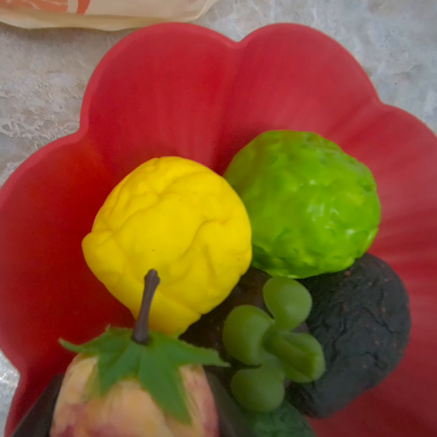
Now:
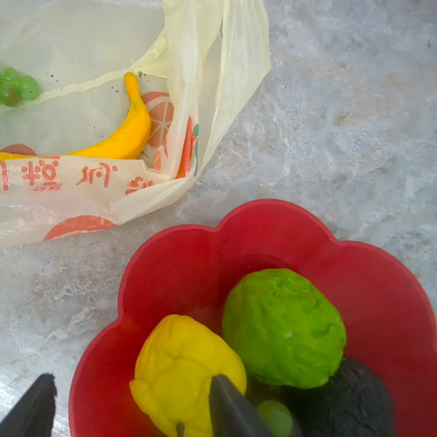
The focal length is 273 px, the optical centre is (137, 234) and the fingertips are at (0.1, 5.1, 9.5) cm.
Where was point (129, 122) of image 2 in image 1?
out of view
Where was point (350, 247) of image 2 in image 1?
[392, 115]
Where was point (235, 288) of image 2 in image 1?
[242, 150]
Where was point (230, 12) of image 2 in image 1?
out of view
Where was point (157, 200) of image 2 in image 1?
out of view
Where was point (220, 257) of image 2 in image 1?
[227, 104]
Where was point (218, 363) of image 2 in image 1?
[224, 209]
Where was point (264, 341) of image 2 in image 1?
[290, 193]
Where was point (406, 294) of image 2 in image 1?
out of view
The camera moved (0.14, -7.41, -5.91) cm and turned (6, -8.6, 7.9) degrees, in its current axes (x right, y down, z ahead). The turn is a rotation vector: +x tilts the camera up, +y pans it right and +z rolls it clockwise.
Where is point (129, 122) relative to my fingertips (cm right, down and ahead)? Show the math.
Same point in image 1: out of view, so can't triangulate
Depth by eye: about 24.1 cm
Right of the camera: about -0.7 cm
Down from the camera: about -9.3 cm
From the fingertips = (right, down, depth) - fingertips = (-0.7, -9.3, 24.1) - (0.1, 5.1, 9.5) = (-0.8, -14.4, 14.6) cm
Between the fingers? no
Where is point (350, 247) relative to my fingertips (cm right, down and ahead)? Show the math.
Same point in image 1: (392, 115)
Lens distortion: small
Corrected for the turn = (392, 115) rotated by (-6, 8.6, -7.9) degrees = (444, 91)
Disparity in y = 91 - 247 = -156 px
Pixels from centre = 91 - 234 = -143 px
Depth = (focal length * move down - pixels from centre * move ahead) / disparity = (273 * (-7.41) - (-143) * (-5.91)) / (-156) = (-2022.93 - 845.13) / (-156) = -2868.06 / (-156) = 18.4 cm
Right of the camera = (x - centre x) * depth / focal length = (350 - 137) * 18.4 / 273 = 14.4 cm
Down from the camera = (y - centre y) * depth / focal length = (247 - 234) * 18.4 / 273 = 0.9 cm
From the fingertips = (right, down, depth) - fingertips = (14.4, 0.9, 18.4) - (0.1, 5.1, 9.5) = (14.3, -4.2, 8.9) cm
Between the fingers? no
